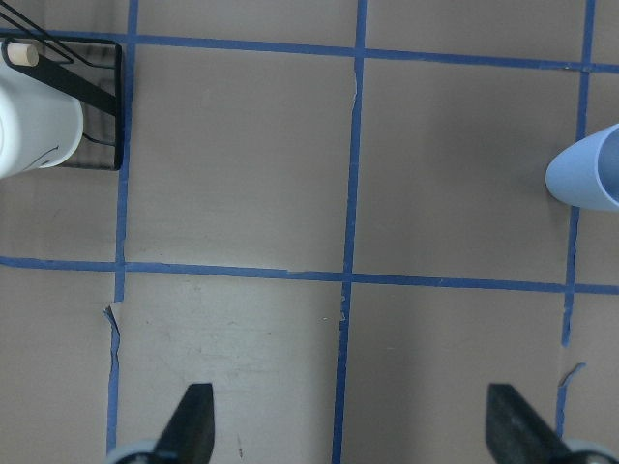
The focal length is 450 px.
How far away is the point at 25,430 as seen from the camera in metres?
0.477

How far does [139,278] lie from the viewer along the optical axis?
47.6 centimetres

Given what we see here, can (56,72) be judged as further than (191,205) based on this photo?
No

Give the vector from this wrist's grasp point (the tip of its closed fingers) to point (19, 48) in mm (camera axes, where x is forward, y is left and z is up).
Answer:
(132, 204, 179)

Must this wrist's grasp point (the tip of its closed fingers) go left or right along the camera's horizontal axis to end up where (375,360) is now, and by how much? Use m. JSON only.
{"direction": "right", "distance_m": 0.056}

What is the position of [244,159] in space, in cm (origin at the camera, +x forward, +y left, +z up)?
(47.4, 7.2, 7.9)

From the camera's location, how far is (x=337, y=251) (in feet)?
1.571

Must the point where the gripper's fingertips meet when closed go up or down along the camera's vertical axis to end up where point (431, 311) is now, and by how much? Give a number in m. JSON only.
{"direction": "down", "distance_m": 0.026}

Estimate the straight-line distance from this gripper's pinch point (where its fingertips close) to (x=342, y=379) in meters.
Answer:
0.338

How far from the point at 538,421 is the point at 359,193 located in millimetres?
371

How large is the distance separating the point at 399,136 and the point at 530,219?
0.167 meters

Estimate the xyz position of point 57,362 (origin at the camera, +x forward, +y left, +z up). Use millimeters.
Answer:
(476, 271, -138)

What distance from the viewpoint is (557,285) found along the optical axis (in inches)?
19.03

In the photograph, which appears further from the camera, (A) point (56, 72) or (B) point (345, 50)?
(B) point (345, 50)

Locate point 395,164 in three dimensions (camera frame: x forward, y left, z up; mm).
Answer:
(478, -88, 73)

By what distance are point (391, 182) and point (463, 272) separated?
12.4 centimetres

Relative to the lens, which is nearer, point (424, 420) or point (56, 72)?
point (56, 72)

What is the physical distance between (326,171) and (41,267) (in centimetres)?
31.8

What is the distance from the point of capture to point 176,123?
47.2 cm

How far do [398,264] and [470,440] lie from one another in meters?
0.208

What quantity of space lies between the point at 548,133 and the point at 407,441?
364 millimetres

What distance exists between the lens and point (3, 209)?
0.471 m

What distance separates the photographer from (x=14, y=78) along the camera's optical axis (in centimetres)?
32.4

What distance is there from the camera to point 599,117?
480 millimetres

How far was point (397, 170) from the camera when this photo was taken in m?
0.478
